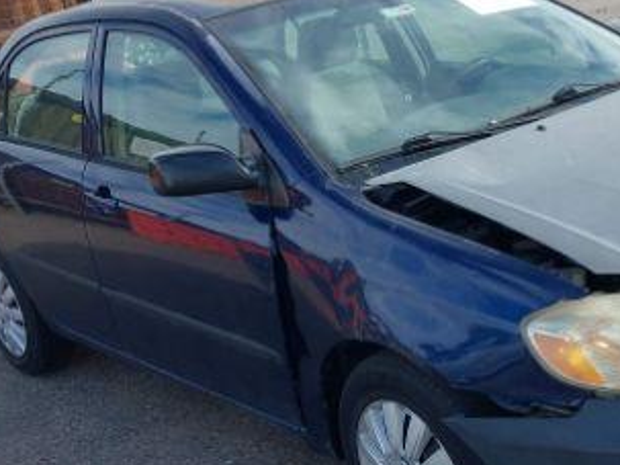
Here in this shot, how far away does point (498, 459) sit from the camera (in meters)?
2.80

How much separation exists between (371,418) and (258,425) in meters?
1.46

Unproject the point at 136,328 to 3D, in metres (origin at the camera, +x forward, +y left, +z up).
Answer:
(4.52, 0.67, -0.38)

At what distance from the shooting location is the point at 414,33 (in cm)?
416

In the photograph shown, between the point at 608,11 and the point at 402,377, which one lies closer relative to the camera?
the point at 402,377

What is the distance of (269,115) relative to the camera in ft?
12.0

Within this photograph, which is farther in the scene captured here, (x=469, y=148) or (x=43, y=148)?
(x=43, y=148)

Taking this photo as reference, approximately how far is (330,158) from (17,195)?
82.1 inches

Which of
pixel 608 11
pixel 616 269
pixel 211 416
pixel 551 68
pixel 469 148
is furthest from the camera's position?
pixel 608 11

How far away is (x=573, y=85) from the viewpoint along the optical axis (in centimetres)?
399

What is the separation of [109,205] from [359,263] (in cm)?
146

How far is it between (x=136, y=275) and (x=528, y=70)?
5.33 feet

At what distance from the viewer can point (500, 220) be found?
293cm

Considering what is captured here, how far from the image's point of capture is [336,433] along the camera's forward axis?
141 inches

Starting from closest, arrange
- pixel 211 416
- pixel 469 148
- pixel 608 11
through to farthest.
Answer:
pixel 469 148 → pixel 211 416 → pixel 608 11

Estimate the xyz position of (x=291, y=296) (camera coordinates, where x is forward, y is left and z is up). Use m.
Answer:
(3.54, 0.06, -0.20)

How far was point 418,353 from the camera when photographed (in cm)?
299

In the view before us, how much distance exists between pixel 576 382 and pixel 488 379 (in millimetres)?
255

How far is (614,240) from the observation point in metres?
2.81

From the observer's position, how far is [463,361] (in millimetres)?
2872

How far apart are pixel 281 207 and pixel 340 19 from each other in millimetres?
931

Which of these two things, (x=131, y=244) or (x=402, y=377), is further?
(x=131, y=244)

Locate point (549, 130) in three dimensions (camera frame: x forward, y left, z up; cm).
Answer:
(354, -74, 32)
